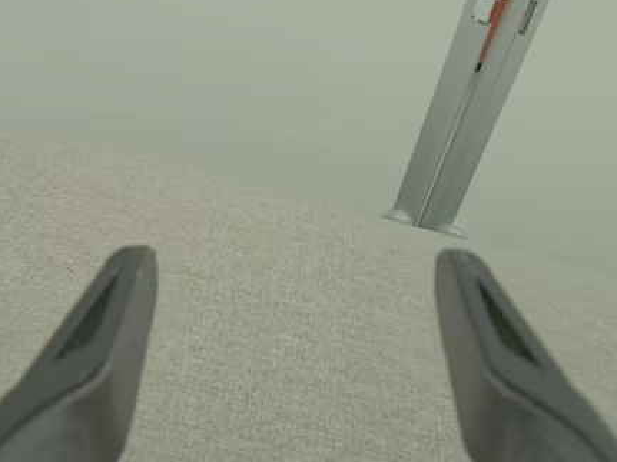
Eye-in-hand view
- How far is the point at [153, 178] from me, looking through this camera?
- 459 millimeters
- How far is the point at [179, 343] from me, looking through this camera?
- 309 millimeters
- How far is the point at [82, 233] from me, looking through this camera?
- 369 millimeters
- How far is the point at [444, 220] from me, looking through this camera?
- 821 millimeters
